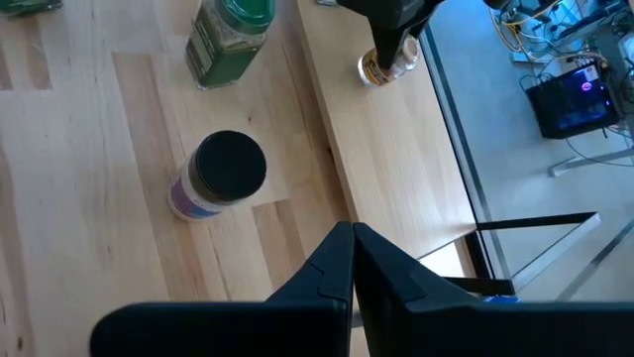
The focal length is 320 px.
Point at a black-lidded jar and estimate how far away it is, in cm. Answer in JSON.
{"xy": [221, 177], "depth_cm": 19.1}
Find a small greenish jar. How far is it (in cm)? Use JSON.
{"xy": [232, 23], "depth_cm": 23.4}
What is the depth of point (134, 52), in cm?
28.5
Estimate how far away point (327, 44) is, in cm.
35.6
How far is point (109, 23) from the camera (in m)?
0.279
